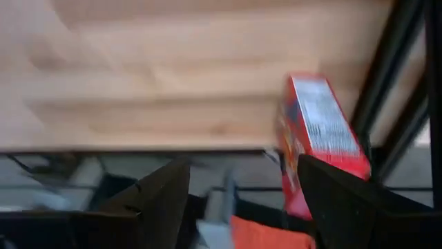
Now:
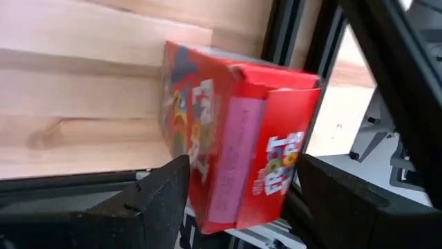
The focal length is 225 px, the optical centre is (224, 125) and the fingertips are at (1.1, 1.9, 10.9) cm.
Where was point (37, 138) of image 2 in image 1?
[214, 129]
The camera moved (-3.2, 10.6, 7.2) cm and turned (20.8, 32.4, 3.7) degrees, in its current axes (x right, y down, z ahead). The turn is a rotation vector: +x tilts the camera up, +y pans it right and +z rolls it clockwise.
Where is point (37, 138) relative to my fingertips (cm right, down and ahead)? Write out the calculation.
Same point in image 1: (214, 129)
Lens distortion: small
Without the rotation = (214, 129) rotated by (-20.8, -32.4, -3.7) degrees = (61, 235)
Shift in y = 235 − 138 = 97 px
Pixels from centre = 235 − 125 = 110 px
Depth = (focal length × move down − pixels from centre × move ahead) ÷ shift = (225 × 10.6 − 110 × 7.2) ÷ 97 = (2385 − 792) ÷ 97 = 1593 ÷ 97 = 16.4 cm
Right of the camera ≈ -13.8 cm
Down from the camera ≈ 1.0 cm
From the fingertips = (right, down, depth) − fingertips = (-13.8, 1.0, 16.4) − (1.1, 1.9, 10.9) = (-14.9, -0.9, 5.5) cm
Would the fingertips close on that exact spot? no
